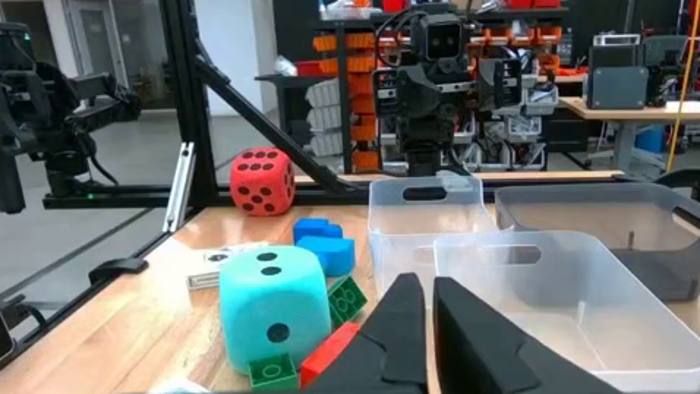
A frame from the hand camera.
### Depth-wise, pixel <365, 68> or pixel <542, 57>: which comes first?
pixel <542, 57>

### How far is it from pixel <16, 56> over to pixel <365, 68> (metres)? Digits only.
2.11

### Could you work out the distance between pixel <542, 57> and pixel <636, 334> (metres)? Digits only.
2.10

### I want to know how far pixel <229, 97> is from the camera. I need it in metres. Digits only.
0.73

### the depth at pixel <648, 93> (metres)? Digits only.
2.10

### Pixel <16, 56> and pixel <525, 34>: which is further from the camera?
pixel <525, 34>

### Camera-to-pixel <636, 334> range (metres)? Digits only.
0.31

